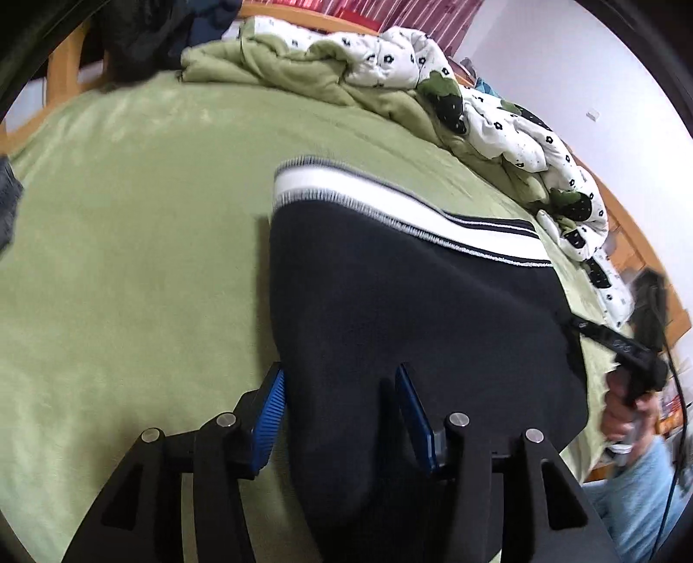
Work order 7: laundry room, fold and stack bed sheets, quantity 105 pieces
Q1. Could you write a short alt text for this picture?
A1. A gripper hovers over a black garment with a white band laid on a green bed, while a hand holds another device at the right.

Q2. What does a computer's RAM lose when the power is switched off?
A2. The data stored in it

Q3. distance from pixel (492, 420) to the rumpled white flowered quilt at (497, 108) (cm)? Write numbers in words.
A3. ninety centimetres

Q4. How far from the camera would you say the green sheet at (129, 216) is (cm)? Write numbers in words.
A4. sixteen centimetres

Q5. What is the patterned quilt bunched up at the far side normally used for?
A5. Keeping warm in bed

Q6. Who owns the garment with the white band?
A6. The photo can't tell me that

Q7. Say how far pixel (471, 337) is from the green sheet at (129, 216). Measure in cm. Write numbers in words.
A7. twenty-eight centimetres

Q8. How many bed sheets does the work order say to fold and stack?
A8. 105 pieces

